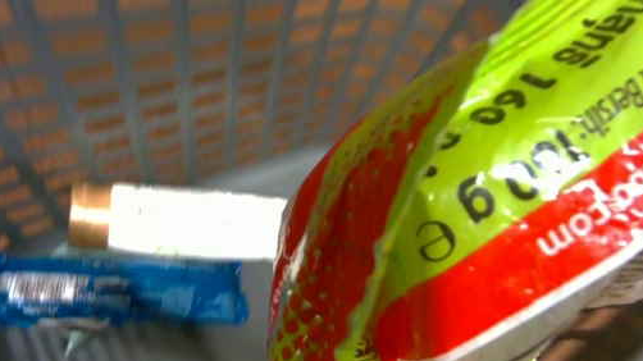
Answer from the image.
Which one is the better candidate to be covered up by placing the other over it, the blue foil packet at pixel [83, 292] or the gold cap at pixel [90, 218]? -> The gold cap
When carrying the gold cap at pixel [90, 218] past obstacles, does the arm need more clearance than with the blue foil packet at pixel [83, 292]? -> No
